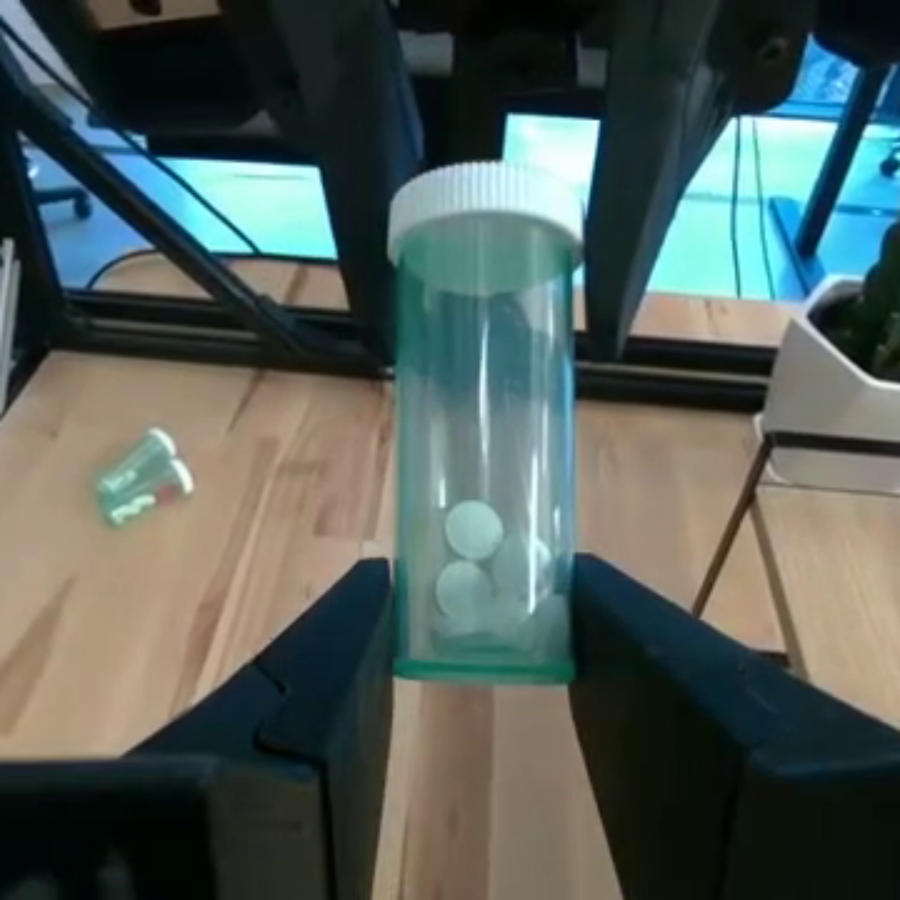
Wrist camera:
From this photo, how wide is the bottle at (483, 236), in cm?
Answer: 2.3 cm
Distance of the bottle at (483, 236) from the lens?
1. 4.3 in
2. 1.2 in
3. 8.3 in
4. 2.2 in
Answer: 1. 4.3 in
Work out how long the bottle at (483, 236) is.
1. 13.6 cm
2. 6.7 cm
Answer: 2. 6.7 cm
